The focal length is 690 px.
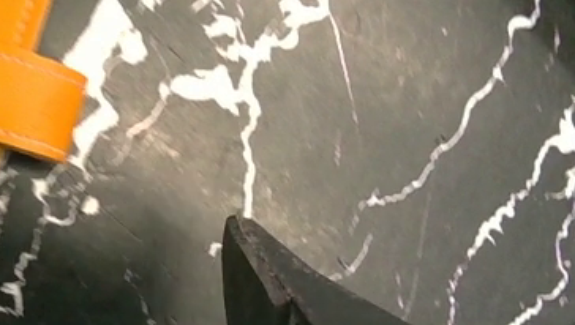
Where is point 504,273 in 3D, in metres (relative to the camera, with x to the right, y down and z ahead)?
(0.060, 0.032, 0.215)

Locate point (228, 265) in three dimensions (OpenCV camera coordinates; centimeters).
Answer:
(-1.2, 2.0, 13.3)

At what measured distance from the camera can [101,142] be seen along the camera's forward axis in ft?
0.569

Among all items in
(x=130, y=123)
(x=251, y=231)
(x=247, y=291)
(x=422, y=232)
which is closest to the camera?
(x=247, y=291)

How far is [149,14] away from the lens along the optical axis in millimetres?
179

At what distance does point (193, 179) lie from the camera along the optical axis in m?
0.182

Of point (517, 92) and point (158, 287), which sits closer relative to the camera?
point (158, 287)

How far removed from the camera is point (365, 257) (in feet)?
0.654

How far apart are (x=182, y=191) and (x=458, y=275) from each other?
84 mm

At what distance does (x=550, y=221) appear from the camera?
221 mm

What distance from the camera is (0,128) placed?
5.84 inches

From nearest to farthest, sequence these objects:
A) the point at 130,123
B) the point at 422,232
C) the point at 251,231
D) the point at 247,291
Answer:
the point at 247,291
the point at 251,231
the point at 130,123
the point at 422,232

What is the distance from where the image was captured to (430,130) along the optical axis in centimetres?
20.8

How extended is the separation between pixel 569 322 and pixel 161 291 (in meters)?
0.122

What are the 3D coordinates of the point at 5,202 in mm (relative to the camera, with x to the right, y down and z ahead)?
(-71, 10, 164)

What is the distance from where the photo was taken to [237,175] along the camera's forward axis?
187 mm

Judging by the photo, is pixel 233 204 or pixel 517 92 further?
pixel 517 92

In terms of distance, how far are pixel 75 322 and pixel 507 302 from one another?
0.124m

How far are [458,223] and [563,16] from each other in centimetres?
7.1

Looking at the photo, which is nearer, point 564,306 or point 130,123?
point 130,123

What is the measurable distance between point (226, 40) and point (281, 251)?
3.30 inches

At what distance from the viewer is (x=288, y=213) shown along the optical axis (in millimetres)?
191

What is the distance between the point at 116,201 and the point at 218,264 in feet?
0.106
